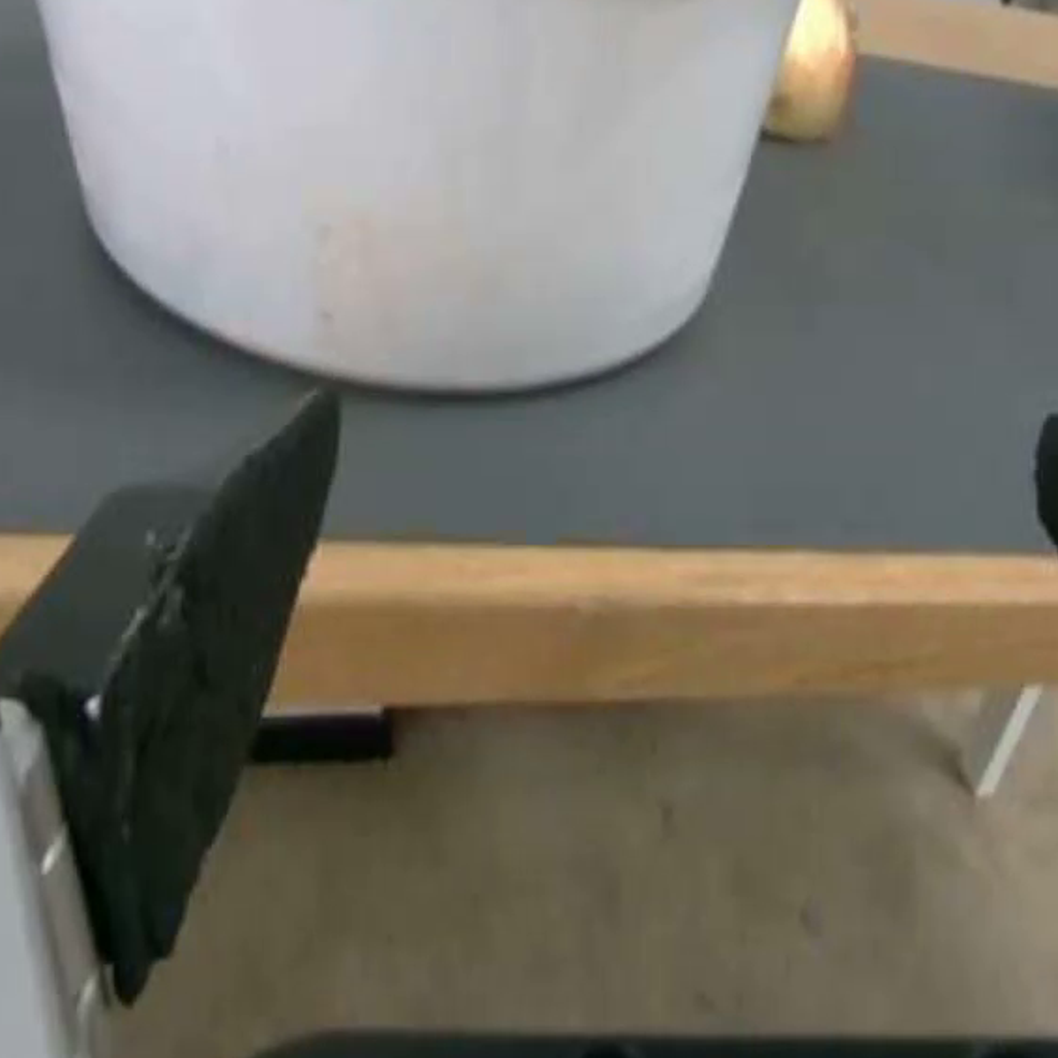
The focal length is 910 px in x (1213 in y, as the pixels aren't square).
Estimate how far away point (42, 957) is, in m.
0.062
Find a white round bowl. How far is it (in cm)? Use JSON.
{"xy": [392, 87], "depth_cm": 18.6}
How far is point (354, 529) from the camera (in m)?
0.200
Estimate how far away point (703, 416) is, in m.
0.254
